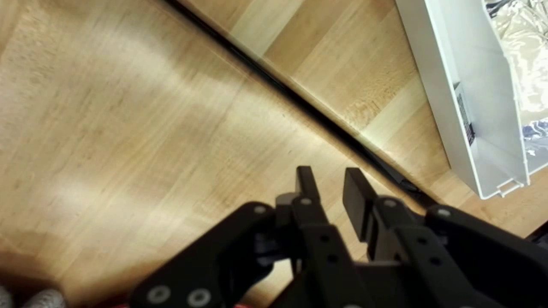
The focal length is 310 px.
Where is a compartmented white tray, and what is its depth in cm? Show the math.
Pixel: (461, 59)
Endpoints: (431, 106), (511, 72)
Span in pixels = √((511 - 431)² + (106 - 72)²) = 87 px
Actual span ≈ 6.0 cm
Distance from the camera = focal length × actual span / span in pixels = 310 × 6.0 / 87 = 21.4 cm
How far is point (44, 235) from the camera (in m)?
0.25
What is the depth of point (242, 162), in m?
0.25
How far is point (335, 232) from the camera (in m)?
0.10
